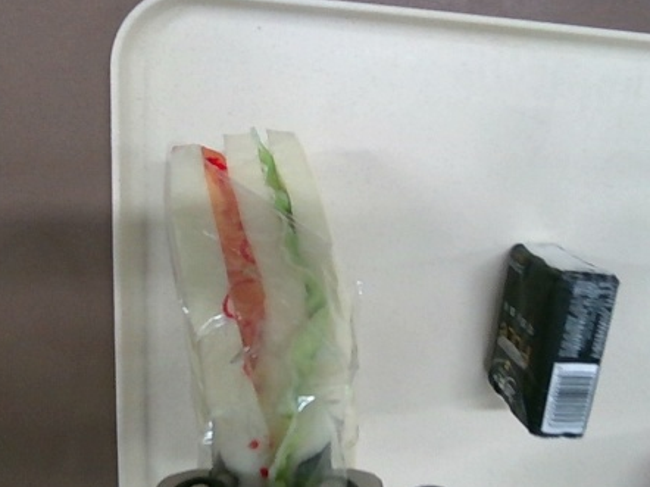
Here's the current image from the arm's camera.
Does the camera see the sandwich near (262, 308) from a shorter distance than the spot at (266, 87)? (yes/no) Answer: Yes
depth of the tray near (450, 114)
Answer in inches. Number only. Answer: 10.2
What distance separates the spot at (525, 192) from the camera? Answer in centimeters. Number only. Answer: 26.8
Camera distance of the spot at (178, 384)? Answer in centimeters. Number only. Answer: 28.1
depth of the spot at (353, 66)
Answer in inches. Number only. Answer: 9.9
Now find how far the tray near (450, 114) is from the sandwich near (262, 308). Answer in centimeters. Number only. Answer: 14.3
